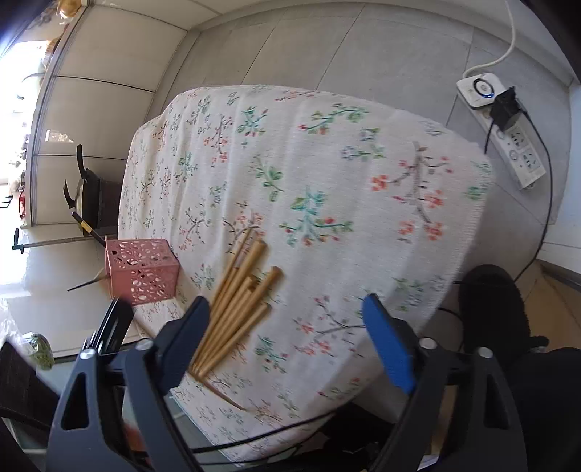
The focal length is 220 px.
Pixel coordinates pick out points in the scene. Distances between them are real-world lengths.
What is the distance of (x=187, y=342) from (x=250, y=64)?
78.5cm

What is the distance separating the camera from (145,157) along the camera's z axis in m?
0.347

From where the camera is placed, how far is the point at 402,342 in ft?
0.227

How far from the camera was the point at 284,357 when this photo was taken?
183mm

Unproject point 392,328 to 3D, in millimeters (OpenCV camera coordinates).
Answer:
(43, 36, 79)

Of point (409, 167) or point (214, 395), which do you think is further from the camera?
point (214, 395)

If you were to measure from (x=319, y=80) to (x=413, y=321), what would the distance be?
52.8 cm

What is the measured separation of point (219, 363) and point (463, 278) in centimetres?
40.3

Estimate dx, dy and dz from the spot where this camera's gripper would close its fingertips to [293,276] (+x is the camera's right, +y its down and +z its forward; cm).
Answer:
(0.4, -0.8, 4.5)

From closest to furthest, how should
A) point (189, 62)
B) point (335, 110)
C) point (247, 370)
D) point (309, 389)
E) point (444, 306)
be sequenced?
point (335, 110) → point (309, 389) → point (247, 370) → point (444, 306) → point (189, 62)

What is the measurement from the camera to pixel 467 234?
0.100m

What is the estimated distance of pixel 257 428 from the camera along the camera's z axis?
22.1 centimetres

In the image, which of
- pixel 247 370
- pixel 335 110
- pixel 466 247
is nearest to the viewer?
pixel 466 247

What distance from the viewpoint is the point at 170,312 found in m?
0.325

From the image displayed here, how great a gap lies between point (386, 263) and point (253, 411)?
0.245m

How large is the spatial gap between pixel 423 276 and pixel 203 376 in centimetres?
32.6

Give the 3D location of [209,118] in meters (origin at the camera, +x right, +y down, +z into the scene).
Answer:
(-0.095, -0.149, 0.234)

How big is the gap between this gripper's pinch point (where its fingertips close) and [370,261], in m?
0.057

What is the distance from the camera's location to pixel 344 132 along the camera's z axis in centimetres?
14.0

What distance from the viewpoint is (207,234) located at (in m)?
0.239

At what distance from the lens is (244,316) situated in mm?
206

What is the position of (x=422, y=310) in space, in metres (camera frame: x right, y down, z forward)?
(0.086, 0.045, 0.119)

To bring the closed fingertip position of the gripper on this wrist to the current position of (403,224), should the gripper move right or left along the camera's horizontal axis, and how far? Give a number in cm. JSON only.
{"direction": "right", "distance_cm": 6.9}

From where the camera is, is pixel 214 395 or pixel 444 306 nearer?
pixel 214 395

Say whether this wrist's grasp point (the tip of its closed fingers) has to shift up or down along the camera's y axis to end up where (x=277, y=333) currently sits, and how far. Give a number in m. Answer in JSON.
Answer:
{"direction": "down", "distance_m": 0.046}

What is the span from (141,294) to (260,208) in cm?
21.5

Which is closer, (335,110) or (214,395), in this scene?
(335,110)
